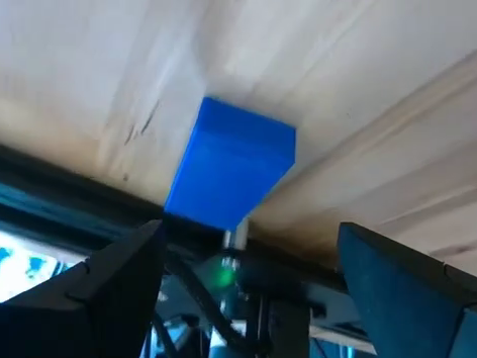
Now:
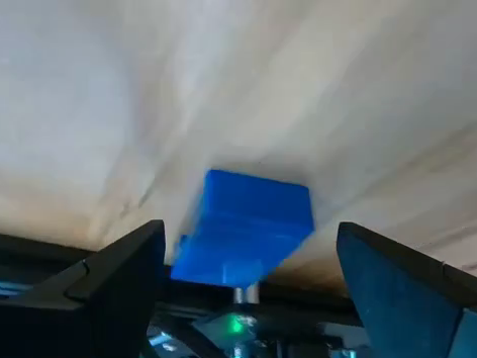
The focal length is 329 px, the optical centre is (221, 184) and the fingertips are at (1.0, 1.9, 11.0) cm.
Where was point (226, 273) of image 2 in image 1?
[216, 212]
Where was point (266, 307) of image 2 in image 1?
[253, 257]
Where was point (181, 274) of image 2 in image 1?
[174, 208]
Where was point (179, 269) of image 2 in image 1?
[171, 200]
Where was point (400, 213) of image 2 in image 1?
[385, 170]
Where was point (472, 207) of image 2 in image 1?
[456, 172]
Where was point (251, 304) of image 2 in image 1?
[238, 252]
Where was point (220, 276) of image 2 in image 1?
[210, 215]
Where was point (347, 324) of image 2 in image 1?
[331, 287]
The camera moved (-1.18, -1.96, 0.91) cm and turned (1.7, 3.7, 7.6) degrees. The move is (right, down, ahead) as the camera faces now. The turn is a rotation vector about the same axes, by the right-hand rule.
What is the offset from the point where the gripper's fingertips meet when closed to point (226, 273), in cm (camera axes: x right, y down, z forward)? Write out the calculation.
Match in image 1: (216, 212)
Lens distortion: small
Without the rotation = (216, 212) rotated by (-1.7, -3.7, -7.6) degrees = (199, 224)
Parallax in y = 224 - 273 = -49 px
Pixels from centre = 224 - 184 = 40 px
Depth = (focal length * move down - pixels from centre * move ahead) / parallax = (329 * (-1.96) - 40 * 0.91) / (-49) = (-644.84 - 36.4) / (-49) = -681.24 / (-49) = 13.9 cm
Right of the camera = (x - centre x) * depth / focal length = (226 - 221) * 13.9 / 329 = 0.2 cm
Down from the camera = (y - centre y) * depth / focal length = (273 - 184) * 13.9 / 329 = 3.8 cm
From the fingertips = (right, down, depth) - fingertips = (0.2, 3.8, 13.9) - (1.0, 1.9, 11.0) = (-0.8, 1.9, 2.9) cm
Between the fingers? no
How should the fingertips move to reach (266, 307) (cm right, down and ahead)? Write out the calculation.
Match in image 1: (253, 257)
Lens distortion: small
Without the rotation = (253, 257) rotated by (-1.7, -3.7, -7.6) degrees = (242, 263)
Parallax in y = 263 - 307 = -44 px
Pixels from centre = 263 - 184 = 79 px
Depth = (focal length * move down - pixels from centre * move ahead) / parallax = (329 * (-1.96) - 79 * 0.91) / (-44) = (-644.84 - 71.89) / (-44) = -716.73 / (-44) = 16.3 cm
Right of the camera = (x - centre x) * depth / focal length = (266 - 221) * 16.3 / 329 = 2.2 cm
Down from the camera = (y - centre y) * depth / focal length = (307 - 184) * 16.3 / 329 = 6.1 cm
From the fingertips = (right, down, depth) - fingertips = (2.2, 6.1, 16.3) - (1.0, 1.9, 11.0) = (1.2, 4.2, 5.3) cm
Between the fingers? no
